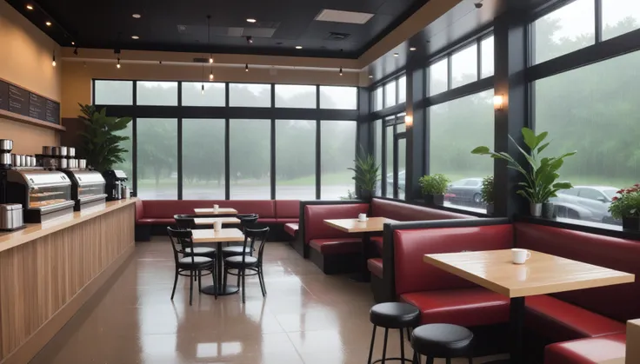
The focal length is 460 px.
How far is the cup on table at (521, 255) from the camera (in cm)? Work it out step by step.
Endpoints: (512, 256), (530, 256)
Physical span ≈ 12.6 cm
Span in pixels = 530 - 512 = 18 px
Depth = focal length × physical span / span in pixels = 460 × 12.6 / 18 = 322.0 cm
